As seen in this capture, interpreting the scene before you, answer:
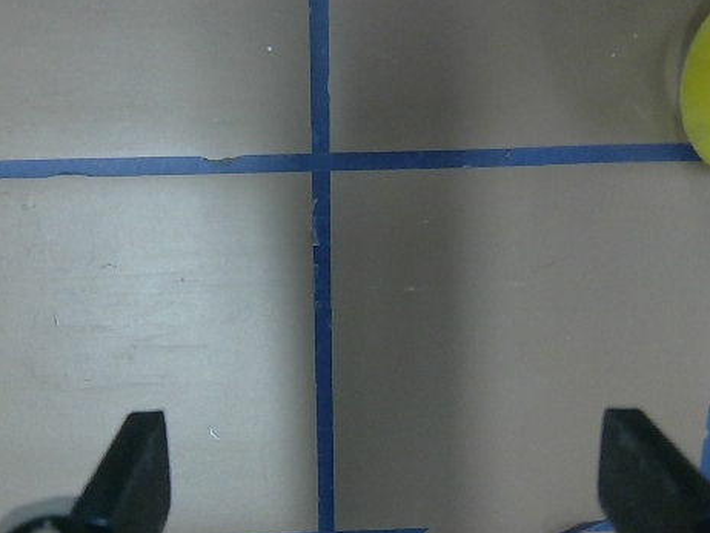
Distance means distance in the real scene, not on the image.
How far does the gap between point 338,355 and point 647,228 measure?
18.8cm

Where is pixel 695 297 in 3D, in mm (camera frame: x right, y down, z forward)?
(196, 18, 421)

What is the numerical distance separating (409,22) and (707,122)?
0.154 meters

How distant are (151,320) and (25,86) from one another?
14.0cm

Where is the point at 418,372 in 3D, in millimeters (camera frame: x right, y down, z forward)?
(37, 62, 424)

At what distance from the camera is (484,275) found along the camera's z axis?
0.409 m

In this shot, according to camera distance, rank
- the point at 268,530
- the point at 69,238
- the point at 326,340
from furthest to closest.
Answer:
the point at 268,530, the point at 326,340, the point at 69,238

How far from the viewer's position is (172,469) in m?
0.431

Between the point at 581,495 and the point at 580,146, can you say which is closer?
the point at 580,146

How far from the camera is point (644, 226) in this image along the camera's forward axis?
407 millimetres

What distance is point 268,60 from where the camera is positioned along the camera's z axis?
365mm

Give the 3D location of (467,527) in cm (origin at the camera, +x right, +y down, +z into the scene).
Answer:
(7.1, 16.4, 45.8)

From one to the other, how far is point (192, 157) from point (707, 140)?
260 millimetres

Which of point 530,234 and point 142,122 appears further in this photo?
point 530,234

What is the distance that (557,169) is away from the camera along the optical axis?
39.4 centimetres

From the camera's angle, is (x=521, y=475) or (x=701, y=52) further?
(x=521, y=475)

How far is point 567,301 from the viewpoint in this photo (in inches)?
16.42

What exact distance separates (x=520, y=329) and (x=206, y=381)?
0.603ft

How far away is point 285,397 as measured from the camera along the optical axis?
422 mm

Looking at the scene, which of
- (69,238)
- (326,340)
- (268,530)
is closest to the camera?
(69,238)

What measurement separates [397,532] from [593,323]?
0.583 ft

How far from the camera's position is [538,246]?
1.331 ft

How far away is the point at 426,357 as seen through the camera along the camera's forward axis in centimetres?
42.1
